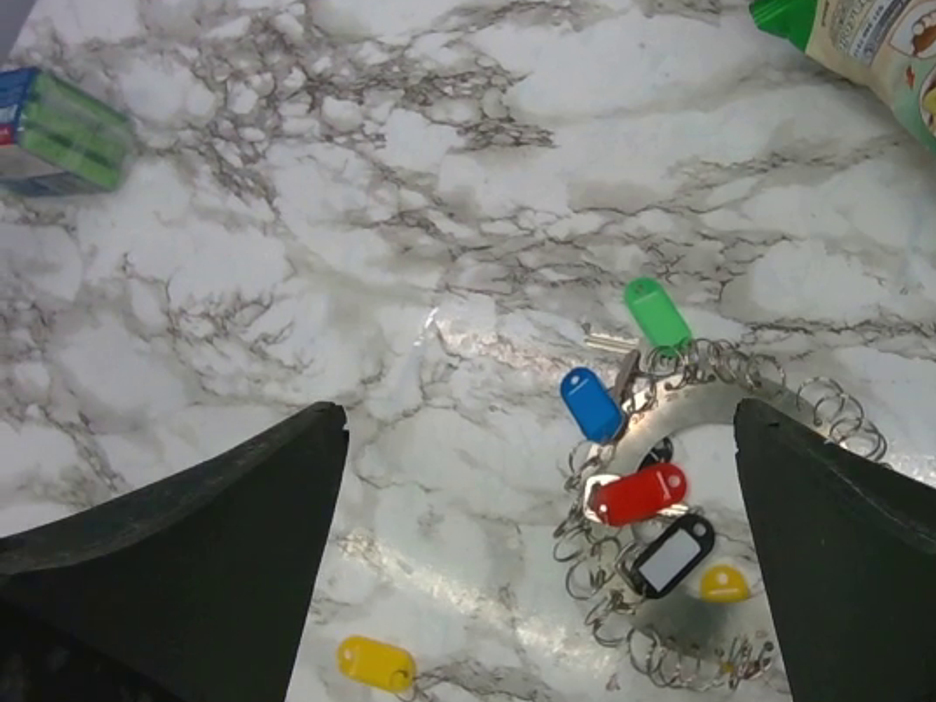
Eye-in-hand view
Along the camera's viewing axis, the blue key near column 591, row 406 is 36.2 cm out.
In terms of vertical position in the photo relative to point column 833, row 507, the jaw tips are further up.
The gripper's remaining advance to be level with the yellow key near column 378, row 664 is 1.9 cm.
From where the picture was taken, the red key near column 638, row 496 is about 34.5 cm away.
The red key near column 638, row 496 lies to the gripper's right.
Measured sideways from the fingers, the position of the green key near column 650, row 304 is 5.5 cm to the right.
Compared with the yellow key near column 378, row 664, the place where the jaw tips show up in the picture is higher.
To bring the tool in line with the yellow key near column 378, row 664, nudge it left.
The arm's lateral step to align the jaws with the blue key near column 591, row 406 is 2.2 cm to the right.
